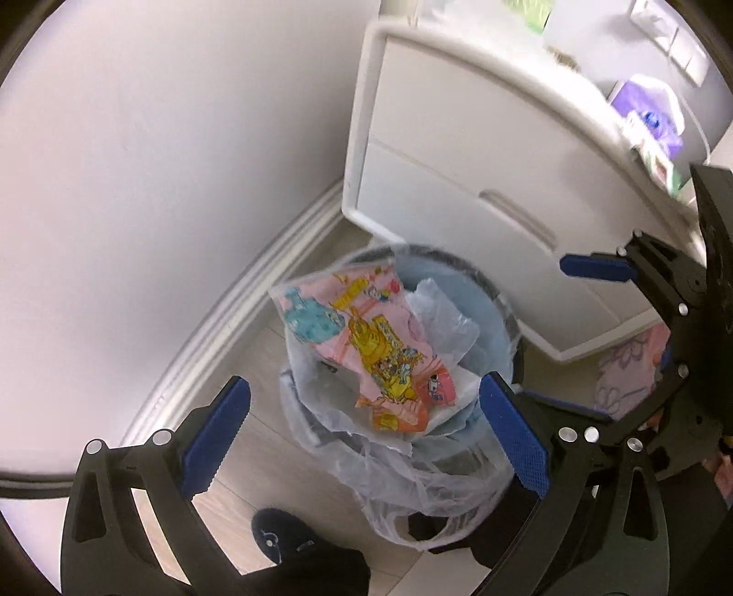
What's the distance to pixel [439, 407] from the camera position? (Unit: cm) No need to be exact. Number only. 26
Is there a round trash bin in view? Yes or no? Yes.
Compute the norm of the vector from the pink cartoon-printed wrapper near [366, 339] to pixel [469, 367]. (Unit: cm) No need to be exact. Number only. 13
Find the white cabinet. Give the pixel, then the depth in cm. [481, 151], 20 cm
